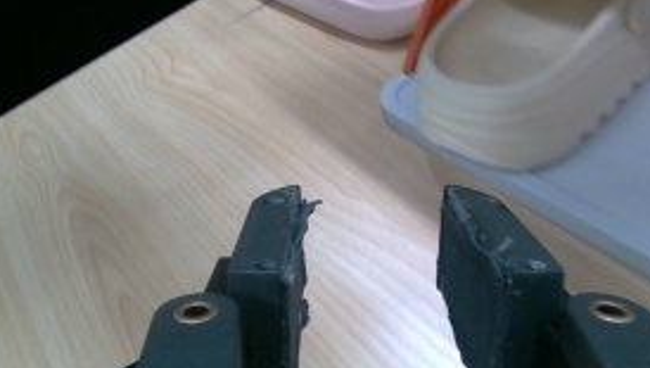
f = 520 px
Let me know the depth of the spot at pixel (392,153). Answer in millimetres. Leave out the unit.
300
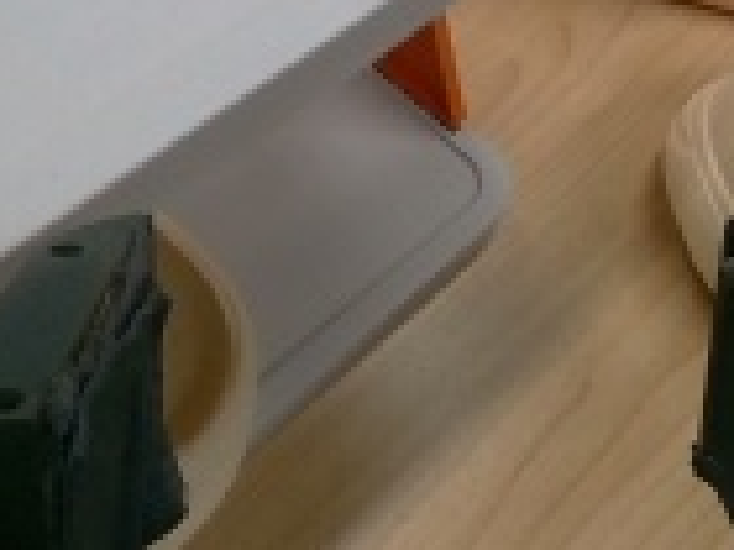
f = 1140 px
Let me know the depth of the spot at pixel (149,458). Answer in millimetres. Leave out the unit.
94
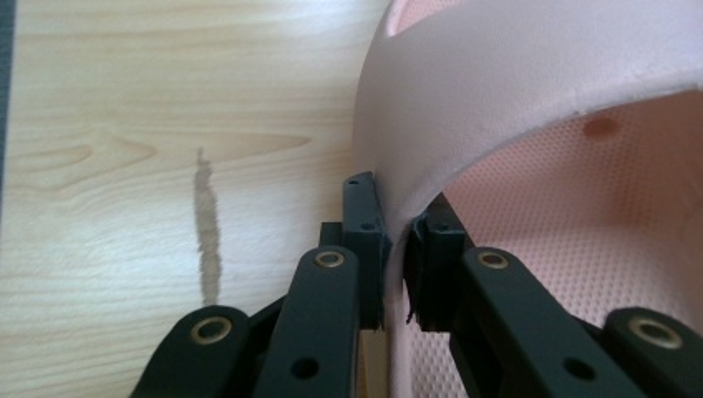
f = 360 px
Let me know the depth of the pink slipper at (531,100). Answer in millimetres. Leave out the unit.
70
